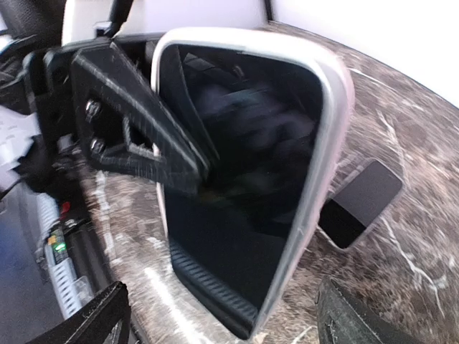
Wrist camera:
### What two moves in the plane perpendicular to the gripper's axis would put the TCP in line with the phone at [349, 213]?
169 mm right, 90 mm down

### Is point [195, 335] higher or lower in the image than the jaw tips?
lower

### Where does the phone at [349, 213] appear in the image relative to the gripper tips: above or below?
above

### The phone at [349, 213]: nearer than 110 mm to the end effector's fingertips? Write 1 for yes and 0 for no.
0

